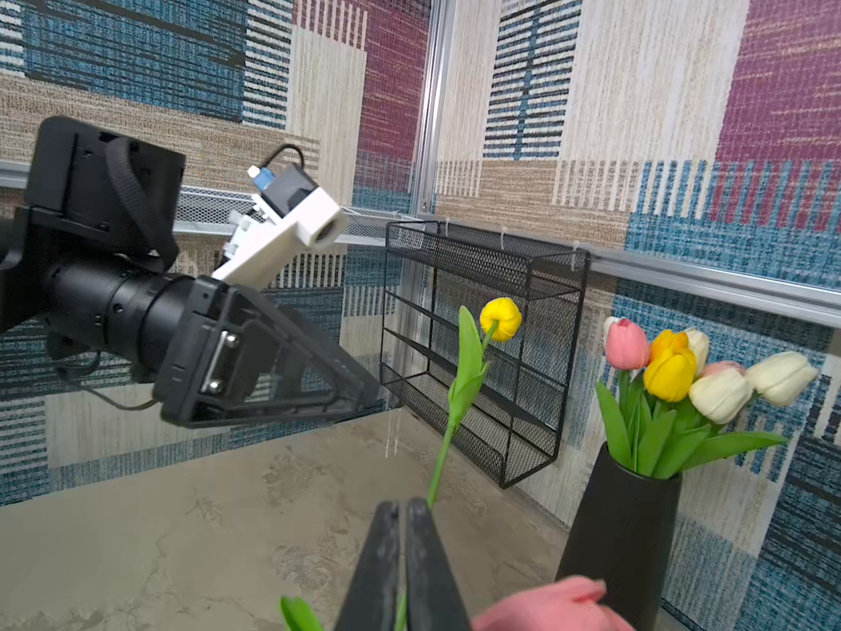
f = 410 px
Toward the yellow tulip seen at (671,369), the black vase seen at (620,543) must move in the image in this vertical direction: up.
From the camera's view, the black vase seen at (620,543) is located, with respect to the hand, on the right.
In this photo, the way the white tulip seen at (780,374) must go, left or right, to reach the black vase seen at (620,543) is left.
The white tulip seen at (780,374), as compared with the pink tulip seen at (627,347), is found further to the right in the image.
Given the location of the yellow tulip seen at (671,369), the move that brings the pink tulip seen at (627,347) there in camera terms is 19 mm right, 14 mm down and 33 mm back.
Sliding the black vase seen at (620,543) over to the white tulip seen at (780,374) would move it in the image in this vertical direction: up.
